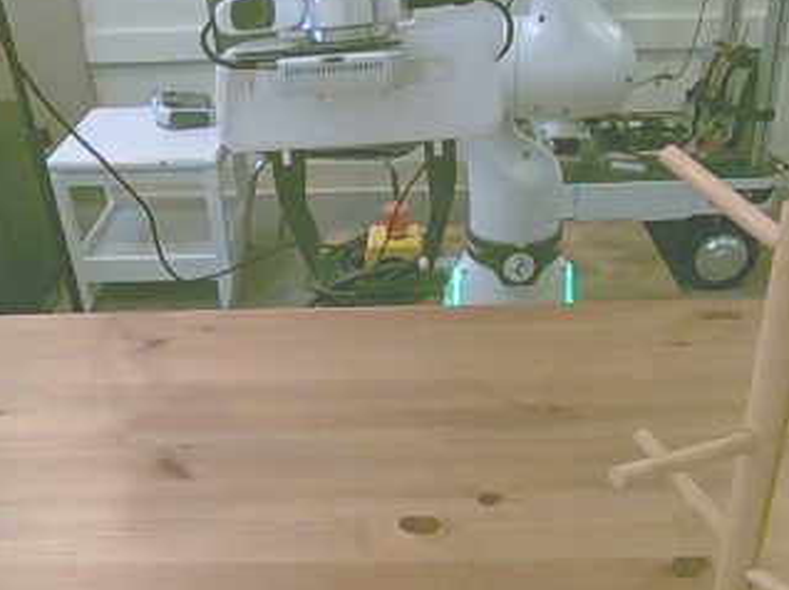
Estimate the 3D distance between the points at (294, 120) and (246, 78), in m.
0.043
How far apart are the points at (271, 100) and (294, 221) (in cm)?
8.9
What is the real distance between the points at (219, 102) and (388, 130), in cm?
12.0
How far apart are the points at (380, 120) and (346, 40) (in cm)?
5.8
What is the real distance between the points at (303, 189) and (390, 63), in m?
0.110
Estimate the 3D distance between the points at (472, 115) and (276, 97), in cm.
13.7
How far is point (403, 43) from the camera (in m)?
0.638
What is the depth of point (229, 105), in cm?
67.4
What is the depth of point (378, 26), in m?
0.636
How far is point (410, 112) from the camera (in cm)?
65.6
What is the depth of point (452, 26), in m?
0.629
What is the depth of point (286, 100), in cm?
66.7
